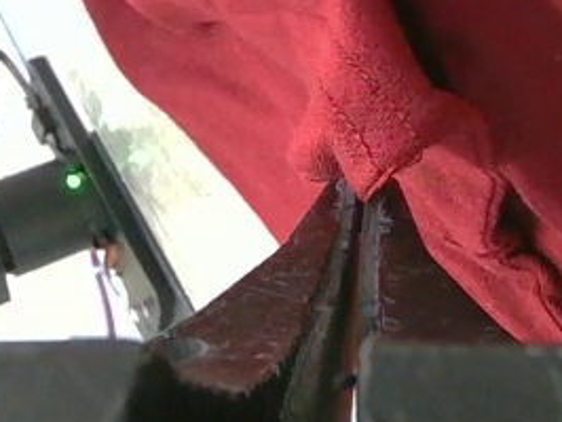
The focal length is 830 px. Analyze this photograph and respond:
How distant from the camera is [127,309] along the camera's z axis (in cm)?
62.4

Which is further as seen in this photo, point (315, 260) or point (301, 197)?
point (301, 197)

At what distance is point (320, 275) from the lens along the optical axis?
0.099 meters

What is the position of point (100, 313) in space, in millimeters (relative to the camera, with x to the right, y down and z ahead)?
(-149, 83, 741)

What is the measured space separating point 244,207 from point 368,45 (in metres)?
0.197

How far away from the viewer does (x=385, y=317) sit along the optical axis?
0.086m

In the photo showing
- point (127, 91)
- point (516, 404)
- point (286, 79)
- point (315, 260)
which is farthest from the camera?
point (127, 91)

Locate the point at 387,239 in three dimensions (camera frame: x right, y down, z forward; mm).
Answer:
(14, 4, 110)

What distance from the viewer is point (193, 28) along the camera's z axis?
0.928ft

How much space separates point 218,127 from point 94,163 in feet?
0.840

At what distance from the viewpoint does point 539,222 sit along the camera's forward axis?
0.178 metres

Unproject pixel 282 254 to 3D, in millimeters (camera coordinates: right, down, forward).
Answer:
(0, 5, 107)

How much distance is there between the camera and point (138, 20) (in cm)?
32.7

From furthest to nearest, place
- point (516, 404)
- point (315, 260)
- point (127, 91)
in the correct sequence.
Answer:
point (127, 91) → point (315, 260) → point (516, 404)

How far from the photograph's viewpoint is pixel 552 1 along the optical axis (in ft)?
0.489

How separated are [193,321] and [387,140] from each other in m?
0.072

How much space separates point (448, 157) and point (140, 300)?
39.8 cm

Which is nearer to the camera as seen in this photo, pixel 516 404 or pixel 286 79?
pixel 516 404

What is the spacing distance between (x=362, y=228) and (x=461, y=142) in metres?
0.059

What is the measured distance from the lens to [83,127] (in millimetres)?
554

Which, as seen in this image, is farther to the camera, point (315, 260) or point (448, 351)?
point (315, 260)

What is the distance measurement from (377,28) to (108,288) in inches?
21.02

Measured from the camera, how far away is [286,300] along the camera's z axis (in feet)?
0.300
